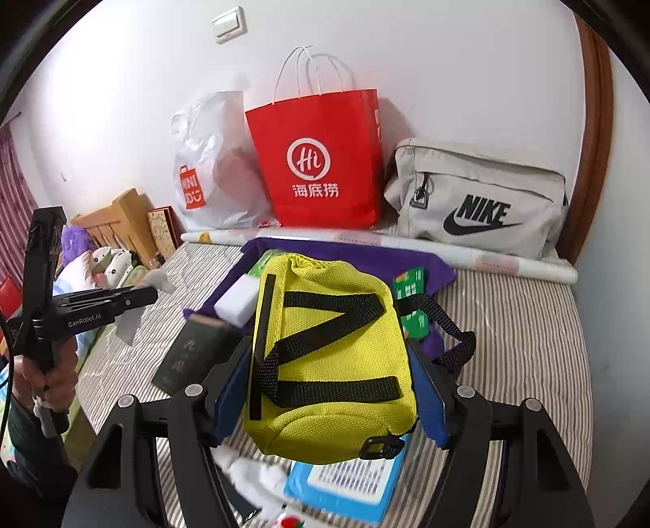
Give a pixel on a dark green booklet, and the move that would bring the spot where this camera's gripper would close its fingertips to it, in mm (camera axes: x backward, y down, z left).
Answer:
(191,353), offset (-138, 60, 174)

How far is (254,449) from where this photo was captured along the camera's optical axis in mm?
231

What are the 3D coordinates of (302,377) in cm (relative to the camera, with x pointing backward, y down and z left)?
(-10.0, 4.3, 1.2)

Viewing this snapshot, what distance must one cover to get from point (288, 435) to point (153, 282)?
0.746 ft

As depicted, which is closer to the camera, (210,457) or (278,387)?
(210,457)

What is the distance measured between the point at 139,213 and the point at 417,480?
1179 mm

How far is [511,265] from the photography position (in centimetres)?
33.7

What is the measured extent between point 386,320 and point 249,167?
0.504m

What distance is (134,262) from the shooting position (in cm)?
101.4

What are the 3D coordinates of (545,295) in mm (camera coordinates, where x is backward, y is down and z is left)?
(-313, 33, -372)

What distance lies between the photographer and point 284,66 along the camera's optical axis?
0.391 meters

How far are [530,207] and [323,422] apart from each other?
0.439 meters

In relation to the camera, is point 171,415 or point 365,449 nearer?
point 171,415

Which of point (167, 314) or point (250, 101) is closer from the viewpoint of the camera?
point (167, 314)

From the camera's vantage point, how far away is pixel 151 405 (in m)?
0.064

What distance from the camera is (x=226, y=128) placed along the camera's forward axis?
0.410 meters

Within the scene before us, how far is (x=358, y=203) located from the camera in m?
0.460

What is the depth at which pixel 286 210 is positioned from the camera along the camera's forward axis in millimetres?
531
